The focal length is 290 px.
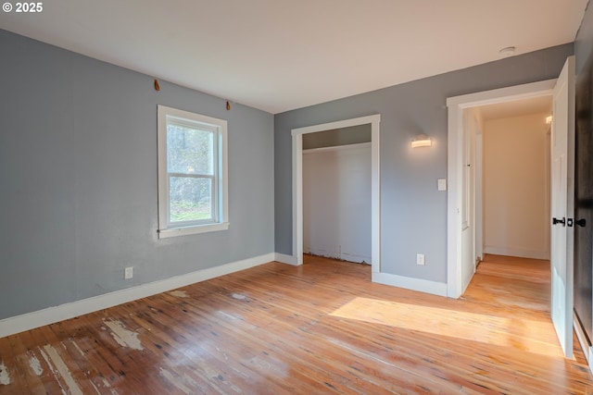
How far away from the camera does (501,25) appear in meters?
2.33

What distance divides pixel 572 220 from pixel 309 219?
3874mm

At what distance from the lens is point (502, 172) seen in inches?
213

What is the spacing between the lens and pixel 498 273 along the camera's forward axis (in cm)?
419

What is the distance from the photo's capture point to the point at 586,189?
219 cm

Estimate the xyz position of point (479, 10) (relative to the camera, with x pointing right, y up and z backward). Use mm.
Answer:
(1341, 1371, -2137)

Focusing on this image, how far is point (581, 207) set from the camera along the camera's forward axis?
229 centimetres

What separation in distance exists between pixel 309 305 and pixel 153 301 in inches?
67.2

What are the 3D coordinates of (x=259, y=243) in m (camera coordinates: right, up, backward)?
(-0.60, -0.76, -4.76)

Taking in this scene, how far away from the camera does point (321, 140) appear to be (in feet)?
17.8

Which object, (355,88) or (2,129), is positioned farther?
(355,88)

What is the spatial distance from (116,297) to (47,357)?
97 centimetres

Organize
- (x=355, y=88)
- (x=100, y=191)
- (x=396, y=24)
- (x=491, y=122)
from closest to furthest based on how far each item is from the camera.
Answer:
1. (x=396, y=24)
2. (x=100, y=191)
3. (x=355, y=88)
4. (x=491, y=122)

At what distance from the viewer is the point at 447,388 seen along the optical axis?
5.73 ft

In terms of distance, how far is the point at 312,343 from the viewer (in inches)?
90.0

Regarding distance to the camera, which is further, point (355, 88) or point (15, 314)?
point (355, 88)

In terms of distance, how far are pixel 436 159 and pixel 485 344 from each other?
1922mm

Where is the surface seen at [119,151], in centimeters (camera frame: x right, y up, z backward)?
(-188, 49, -308)

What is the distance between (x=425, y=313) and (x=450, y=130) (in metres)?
1.96

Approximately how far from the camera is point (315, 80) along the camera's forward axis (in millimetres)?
3463

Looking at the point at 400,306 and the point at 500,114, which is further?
the point at 500,114

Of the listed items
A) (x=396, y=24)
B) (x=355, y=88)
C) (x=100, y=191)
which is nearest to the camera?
(x=396, y=24)

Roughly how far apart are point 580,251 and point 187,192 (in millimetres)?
4013
